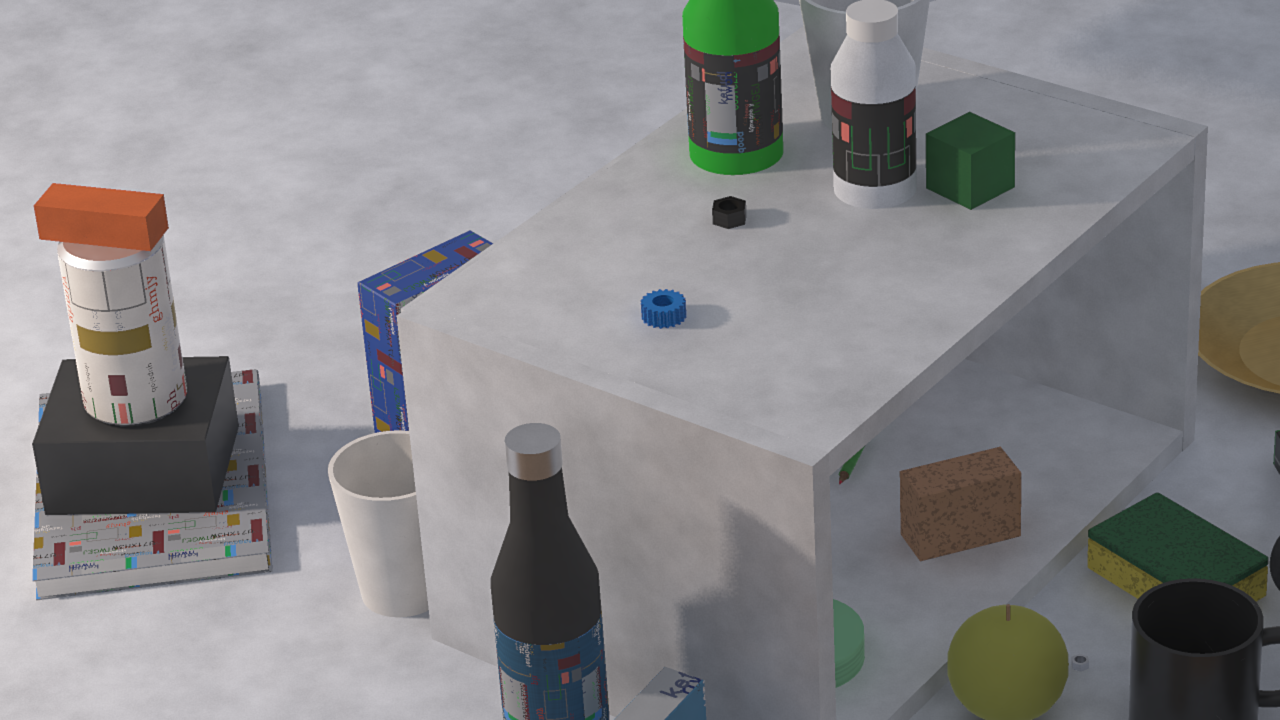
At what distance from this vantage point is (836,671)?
193.4cm

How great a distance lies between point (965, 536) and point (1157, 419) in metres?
0.188

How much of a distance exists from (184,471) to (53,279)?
356mm

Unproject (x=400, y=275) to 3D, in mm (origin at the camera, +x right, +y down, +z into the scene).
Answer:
(-148, -52, 2063)

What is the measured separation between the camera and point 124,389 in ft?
6.859

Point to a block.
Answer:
(101, 216)

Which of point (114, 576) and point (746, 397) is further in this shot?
point (114, 576)

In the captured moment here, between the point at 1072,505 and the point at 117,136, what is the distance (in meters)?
0.885

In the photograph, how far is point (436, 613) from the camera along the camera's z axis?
201.1 cm

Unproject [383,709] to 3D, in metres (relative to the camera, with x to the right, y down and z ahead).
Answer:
(-0.151, 0.206, 1.971)

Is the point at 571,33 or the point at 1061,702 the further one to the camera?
the point at 571,33

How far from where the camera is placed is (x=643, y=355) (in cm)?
185.3

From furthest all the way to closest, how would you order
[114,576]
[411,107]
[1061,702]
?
[411,107]
[114,576]
[1061,702]

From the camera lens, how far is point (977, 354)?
7.283ft

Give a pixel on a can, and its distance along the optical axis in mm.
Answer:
(123, 332), 2069 mm

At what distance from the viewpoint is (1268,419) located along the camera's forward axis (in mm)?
2177

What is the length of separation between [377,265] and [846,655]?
24.01 inches

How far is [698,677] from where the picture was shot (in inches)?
74.41

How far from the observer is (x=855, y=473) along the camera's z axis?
2.123 m
